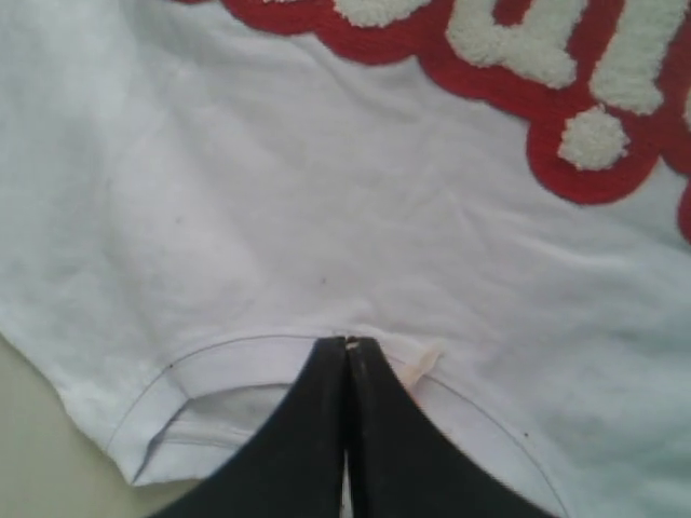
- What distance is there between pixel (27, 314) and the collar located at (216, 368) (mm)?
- 98 millimetres
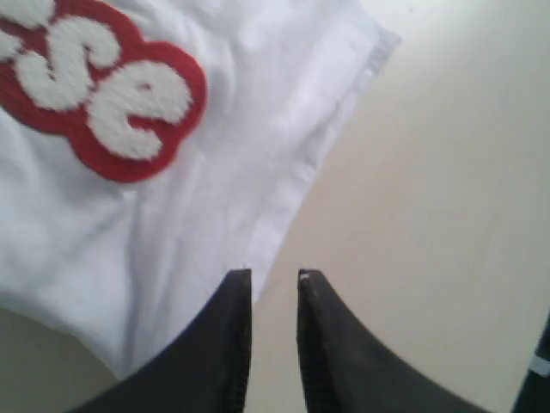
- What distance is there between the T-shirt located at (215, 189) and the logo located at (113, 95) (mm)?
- 70 millimetres
